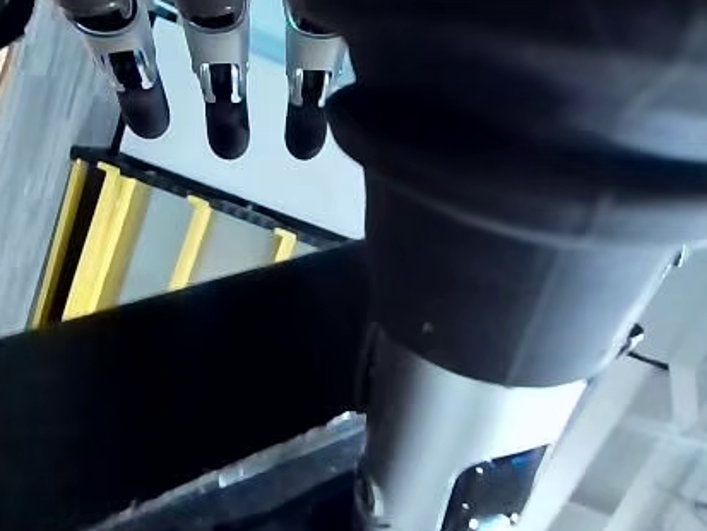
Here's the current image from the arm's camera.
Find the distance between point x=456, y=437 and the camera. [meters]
About 0.09 meters

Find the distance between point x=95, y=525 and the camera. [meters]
About 0.11 meters

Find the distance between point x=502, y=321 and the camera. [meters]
About 0.08 meters

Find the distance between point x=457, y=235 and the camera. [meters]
About 0.07 meters

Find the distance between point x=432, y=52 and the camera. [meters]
About 0.06 meters

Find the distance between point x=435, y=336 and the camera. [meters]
About 0.08 meters

